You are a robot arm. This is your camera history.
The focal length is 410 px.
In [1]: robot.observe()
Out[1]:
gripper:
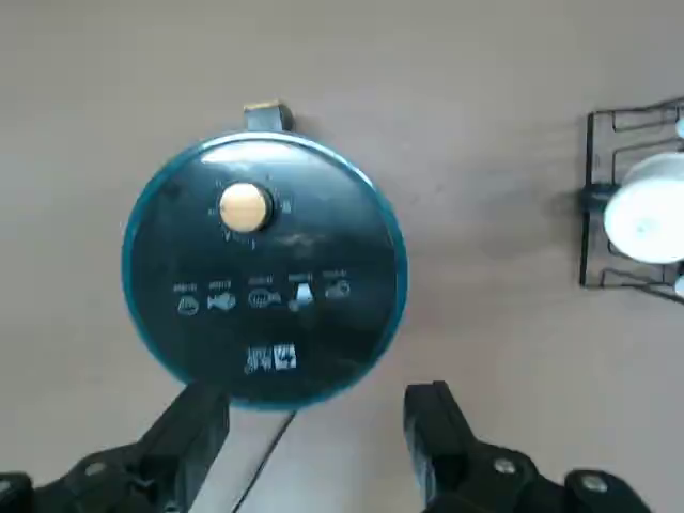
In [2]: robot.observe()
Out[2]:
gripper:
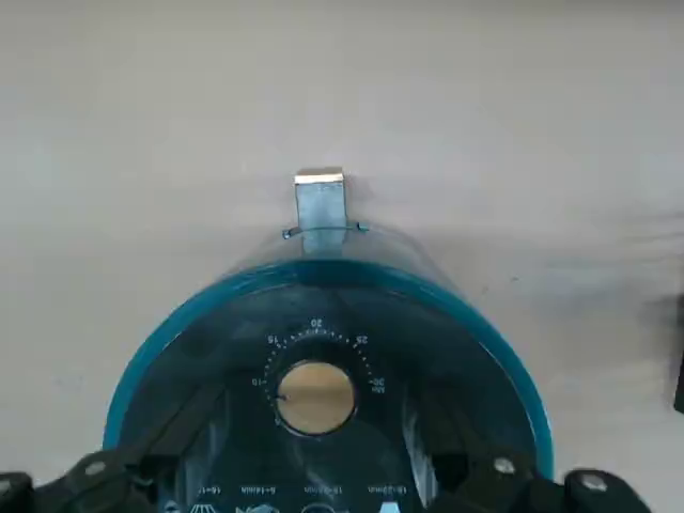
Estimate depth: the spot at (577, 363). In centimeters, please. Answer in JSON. {"estimate_cm": 44.7}
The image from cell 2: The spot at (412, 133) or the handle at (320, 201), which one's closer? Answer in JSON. {"estimate": "handle at (320, 201)"}
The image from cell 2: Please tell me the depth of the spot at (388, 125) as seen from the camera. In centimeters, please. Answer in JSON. {"estimate_cm": 41.6}
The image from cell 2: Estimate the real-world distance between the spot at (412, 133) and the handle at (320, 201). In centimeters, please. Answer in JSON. {"estimate_cm": 17.3}
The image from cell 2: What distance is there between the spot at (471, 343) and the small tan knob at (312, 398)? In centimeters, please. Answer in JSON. {"estimate_cm": 7.2}
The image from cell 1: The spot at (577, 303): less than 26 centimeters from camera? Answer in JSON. {"estimate": false}
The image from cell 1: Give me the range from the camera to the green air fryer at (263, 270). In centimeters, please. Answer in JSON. {"estimate_cm": 29.7}
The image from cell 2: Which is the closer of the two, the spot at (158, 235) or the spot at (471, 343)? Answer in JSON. {"estimate": "spot at (471, 343)"}
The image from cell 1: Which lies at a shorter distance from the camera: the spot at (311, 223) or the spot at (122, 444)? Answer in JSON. {"estimate": "spot at (311, 223)"}
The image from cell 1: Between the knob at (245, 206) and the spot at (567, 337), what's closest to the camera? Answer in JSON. {"estimate": "knob at (245, 206)"}
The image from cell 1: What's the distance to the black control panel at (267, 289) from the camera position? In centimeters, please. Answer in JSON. {"estimate_cm": 30.0}
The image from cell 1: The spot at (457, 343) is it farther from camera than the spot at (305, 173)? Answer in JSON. {"estimate": true}
